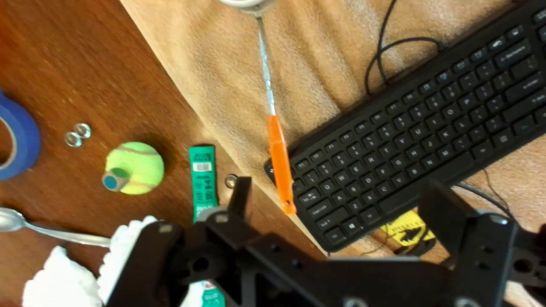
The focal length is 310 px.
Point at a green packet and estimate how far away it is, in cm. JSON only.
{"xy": [201, 152], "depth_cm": 39.1}
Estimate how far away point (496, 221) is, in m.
0.114
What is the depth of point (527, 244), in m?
0.111
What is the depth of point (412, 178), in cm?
34.7
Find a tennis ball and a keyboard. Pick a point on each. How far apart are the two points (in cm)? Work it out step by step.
Tennis ball: at (135, 166), depth ≈ 35.3 cm
Keyboard: at (459, 112), depth ≈ 32.3 cm
Offset across the image ≈ 35.3 cm
Depth offset = 35.3 - 32.3 = 3.0 cm
Straight-line distance = √(offset across the image² + depth offset²) = √(35.3² + 3.0²) = 35.4 cm
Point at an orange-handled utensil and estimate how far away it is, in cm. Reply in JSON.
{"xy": [277, 144], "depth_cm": 32.0}
